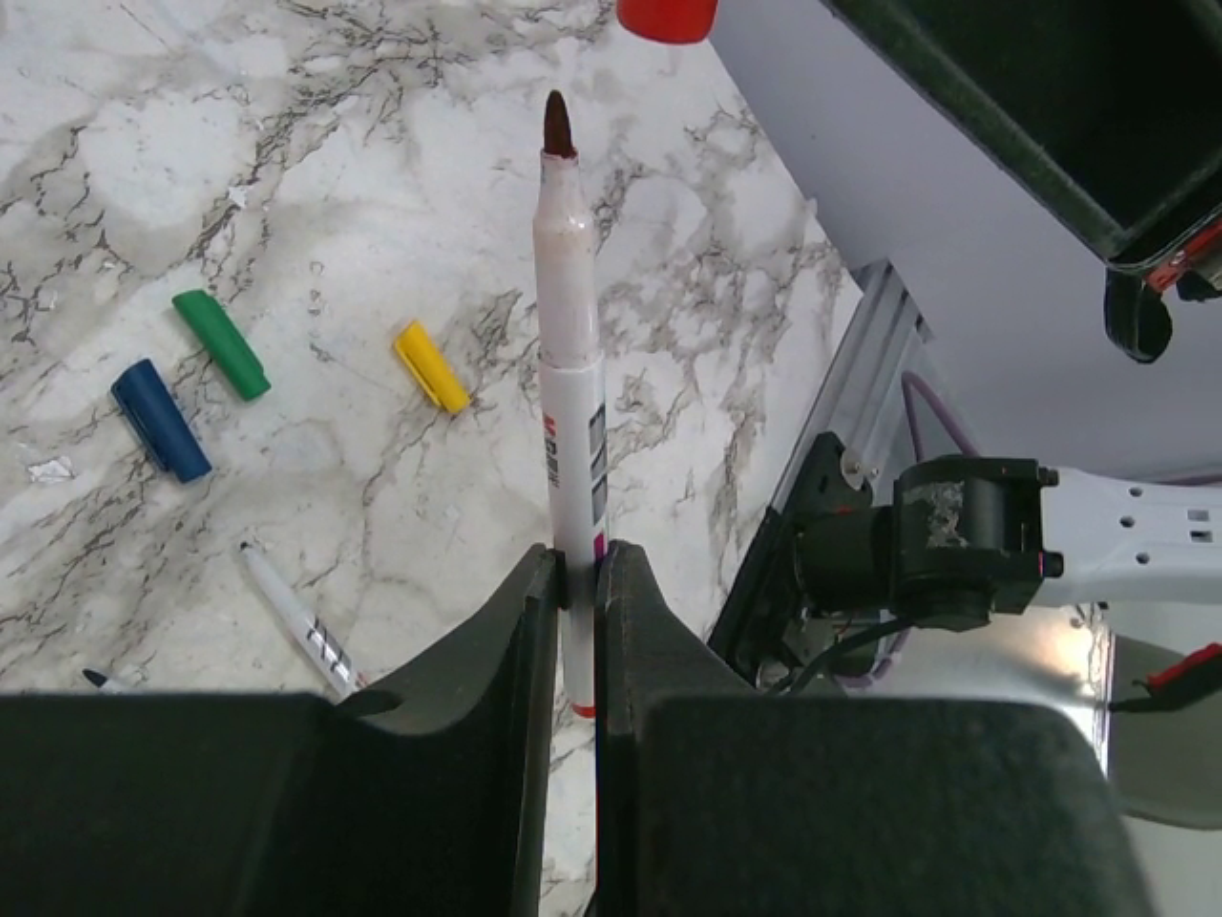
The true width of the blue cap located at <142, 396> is 1.4 centimetres.
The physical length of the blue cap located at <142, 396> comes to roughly 4.1 centimetres.
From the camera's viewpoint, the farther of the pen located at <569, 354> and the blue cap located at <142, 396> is the blue cap.
